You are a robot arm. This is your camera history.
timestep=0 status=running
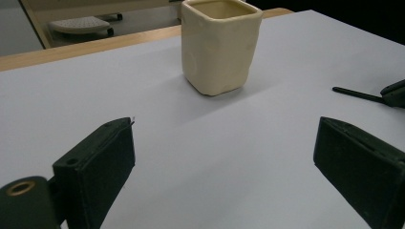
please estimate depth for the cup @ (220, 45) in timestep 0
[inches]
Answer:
9.1 in
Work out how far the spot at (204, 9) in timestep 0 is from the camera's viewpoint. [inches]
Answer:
10.8 in
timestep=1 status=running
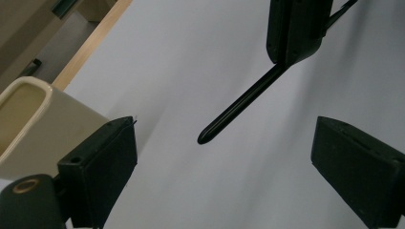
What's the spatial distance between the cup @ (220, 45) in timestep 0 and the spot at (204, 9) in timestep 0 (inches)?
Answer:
3.1 in
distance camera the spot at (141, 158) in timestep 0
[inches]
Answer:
8.4 in
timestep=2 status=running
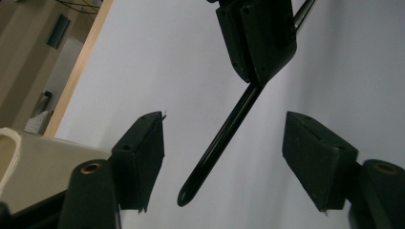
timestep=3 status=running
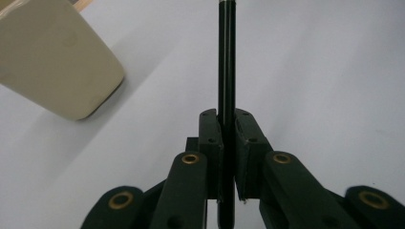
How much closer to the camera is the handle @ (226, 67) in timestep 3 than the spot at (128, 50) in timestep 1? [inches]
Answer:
10.7 in
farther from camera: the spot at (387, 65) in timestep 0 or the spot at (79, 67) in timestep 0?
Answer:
the spot at (387, 65) in timestep 0
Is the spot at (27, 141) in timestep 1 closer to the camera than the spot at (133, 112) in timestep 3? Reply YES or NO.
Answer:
YES
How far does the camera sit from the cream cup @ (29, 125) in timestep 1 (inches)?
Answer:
6.2 in
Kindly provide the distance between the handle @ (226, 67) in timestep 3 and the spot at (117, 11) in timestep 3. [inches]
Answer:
12.1 in
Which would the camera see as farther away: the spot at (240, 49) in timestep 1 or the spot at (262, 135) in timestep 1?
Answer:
the spot at (240, 49) in timestep 1
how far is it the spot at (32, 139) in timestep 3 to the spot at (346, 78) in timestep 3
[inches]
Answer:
12.4 in
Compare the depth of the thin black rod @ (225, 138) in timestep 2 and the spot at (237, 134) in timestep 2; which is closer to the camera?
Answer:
the thin black rod @ (225, 138) in timestep 2
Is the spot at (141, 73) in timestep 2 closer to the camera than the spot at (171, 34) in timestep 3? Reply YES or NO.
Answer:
NO
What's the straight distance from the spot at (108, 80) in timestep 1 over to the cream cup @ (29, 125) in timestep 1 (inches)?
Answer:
7.2 in
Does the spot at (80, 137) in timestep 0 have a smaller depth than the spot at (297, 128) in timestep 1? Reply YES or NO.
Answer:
NO
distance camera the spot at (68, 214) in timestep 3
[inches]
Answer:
6.7 in
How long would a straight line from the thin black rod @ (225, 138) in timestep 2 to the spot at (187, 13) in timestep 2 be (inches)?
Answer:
9.6 in
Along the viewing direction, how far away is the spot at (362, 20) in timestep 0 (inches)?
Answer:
37.4 in
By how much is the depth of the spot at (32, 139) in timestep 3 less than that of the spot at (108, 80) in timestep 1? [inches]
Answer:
4.1 in
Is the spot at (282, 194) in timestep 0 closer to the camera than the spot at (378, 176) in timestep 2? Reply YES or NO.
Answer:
NO
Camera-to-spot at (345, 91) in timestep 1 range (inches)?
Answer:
7.6 in
